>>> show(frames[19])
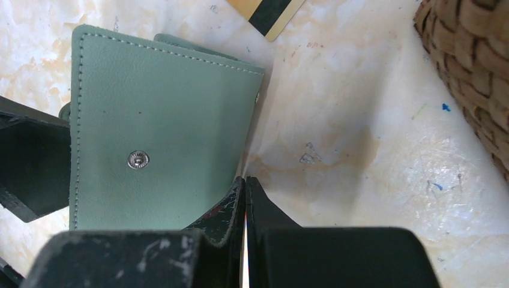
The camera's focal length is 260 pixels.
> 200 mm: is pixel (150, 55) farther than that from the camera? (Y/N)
N
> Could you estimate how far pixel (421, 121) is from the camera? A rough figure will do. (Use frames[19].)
Looks like 111 mm.
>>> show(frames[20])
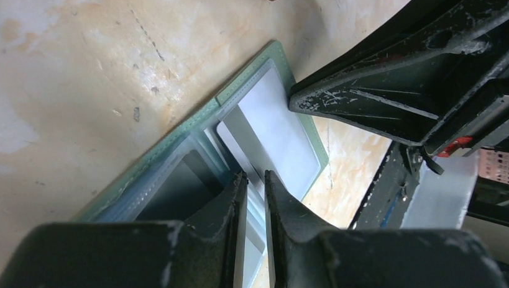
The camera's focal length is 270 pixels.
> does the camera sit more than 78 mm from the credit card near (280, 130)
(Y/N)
Y
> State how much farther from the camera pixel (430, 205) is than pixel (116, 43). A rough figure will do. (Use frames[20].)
Around 357 mm, I think.
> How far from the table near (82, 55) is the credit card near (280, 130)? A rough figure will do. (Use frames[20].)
Somewhere around 109 mm.
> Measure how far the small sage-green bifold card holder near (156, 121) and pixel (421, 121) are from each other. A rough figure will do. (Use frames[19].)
115 mm or so.
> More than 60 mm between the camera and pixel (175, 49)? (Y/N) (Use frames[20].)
Y
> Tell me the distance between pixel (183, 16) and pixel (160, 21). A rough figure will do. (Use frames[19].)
The distance is about 18 mm.
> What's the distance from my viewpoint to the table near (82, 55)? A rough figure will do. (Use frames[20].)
95 mm from the camera.
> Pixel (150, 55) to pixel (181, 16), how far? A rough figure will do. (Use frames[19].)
About 65 mm.
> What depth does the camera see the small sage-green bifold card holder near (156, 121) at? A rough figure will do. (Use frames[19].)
Somewhere near 112 mm.
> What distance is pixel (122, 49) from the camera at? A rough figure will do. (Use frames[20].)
104 mm.
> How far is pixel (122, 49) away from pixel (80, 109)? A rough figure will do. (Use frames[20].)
approx 28 mm
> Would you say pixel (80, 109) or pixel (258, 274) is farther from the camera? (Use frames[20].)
Pixel (258, 274) is further.
